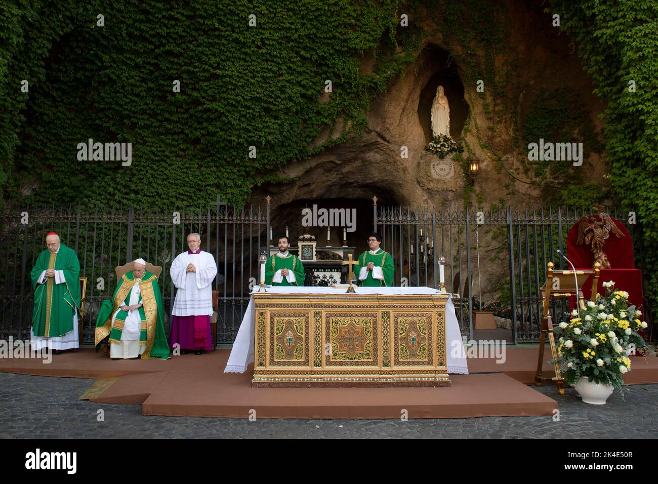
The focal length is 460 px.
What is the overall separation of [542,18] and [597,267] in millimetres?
11862

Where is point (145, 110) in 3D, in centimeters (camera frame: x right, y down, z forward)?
(-475, -339, 1189)

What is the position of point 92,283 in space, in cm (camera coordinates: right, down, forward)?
(-487, 86, 950)

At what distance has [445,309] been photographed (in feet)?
19.8

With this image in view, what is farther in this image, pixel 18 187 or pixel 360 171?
pixel 360 171

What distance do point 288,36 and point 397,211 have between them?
6539 mm

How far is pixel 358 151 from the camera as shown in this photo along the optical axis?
14.0 meters

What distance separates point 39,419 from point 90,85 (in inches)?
377

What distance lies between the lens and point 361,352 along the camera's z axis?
5.90 m

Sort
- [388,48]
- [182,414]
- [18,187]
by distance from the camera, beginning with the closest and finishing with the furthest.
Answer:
[182,414]
[18,187]
[388,48]

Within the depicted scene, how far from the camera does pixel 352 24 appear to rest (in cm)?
1289

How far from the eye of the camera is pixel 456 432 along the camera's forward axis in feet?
15.5

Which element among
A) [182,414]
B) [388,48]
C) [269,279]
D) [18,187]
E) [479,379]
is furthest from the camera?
[388,48]

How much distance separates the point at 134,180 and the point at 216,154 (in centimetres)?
216

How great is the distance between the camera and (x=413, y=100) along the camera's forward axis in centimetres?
1486

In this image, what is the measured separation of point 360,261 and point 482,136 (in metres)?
8.85

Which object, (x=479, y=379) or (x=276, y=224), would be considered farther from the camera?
(x=276, y=224)

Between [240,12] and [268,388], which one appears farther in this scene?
[240,12]

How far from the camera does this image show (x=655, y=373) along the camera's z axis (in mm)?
7004

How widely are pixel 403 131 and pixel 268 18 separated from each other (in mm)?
5154

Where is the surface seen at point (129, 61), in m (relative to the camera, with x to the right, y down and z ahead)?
(-5.03, -4.56, 11.63)

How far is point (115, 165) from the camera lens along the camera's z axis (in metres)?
11.8

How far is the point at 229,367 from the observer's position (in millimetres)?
6191
